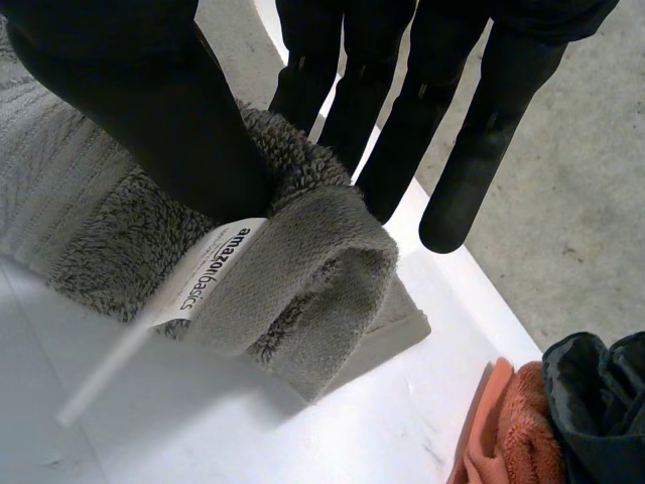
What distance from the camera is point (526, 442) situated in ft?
0.709

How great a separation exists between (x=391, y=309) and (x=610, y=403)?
0.137 m

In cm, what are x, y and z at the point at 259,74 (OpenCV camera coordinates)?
(-5.4, -14.9, 35.9)

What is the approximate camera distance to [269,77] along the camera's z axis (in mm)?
367

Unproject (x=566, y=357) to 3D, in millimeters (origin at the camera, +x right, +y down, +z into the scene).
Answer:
(180, 86, 286)

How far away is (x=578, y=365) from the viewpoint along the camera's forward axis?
0.903 feet

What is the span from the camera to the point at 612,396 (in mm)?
229

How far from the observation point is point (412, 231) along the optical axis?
1.347 ft

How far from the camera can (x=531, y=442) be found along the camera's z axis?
0.710ft

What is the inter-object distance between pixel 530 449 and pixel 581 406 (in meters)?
0.046

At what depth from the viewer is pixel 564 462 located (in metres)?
0.202

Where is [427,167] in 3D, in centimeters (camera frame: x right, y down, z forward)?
(15.6, -10.2, 57.0)

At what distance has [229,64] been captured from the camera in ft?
1.110

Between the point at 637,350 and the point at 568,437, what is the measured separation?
0.387 ft

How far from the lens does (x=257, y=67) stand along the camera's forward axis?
1.187 ft
